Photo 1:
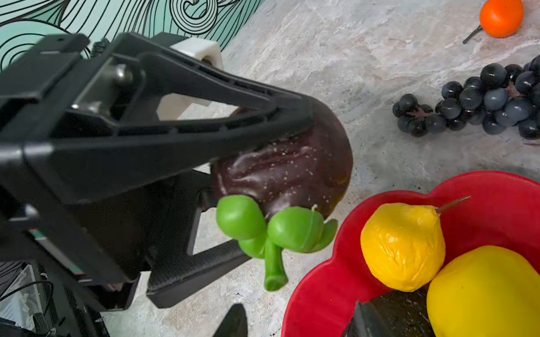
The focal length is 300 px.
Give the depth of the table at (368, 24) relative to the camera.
437 mm
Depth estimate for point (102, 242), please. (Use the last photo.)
113 mm
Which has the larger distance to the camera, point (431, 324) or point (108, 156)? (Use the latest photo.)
Point (431, 324)
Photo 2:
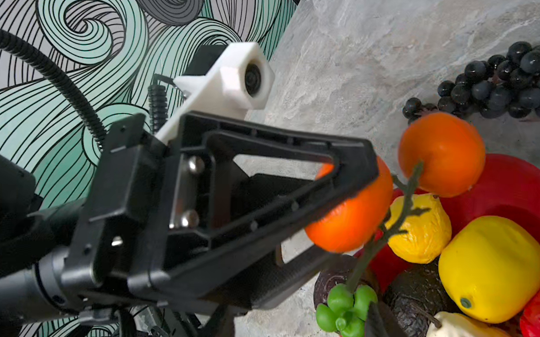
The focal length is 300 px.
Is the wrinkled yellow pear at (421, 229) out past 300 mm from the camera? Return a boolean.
False
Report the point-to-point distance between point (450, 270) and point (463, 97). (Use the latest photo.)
168 mm
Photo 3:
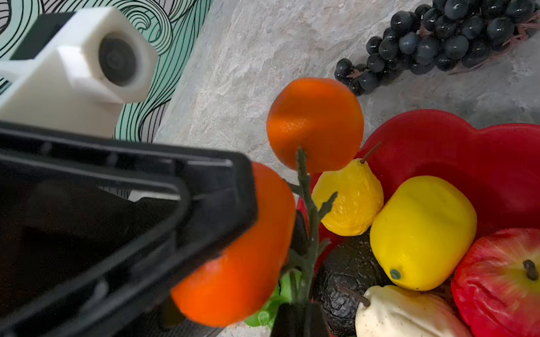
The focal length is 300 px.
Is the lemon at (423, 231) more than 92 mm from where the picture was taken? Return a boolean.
True
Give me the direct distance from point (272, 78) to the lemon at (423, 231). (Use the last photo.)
330 mm
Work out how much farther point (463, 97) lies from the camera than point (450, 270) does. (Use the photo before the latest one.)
71 mm
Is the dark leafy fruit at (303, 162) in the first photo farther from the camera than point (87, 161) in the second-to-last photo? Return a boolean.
False
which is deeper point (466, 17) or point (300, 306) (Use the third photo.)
Point (466, 17)
